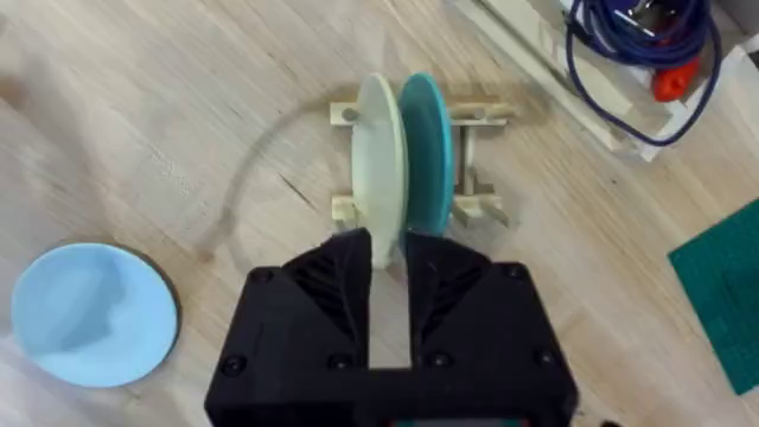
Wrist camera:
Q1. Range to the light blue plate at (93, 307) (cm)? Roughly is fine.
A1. About 32 centimeters.

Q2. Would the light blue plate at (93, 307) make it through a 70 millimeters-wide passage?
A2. No.

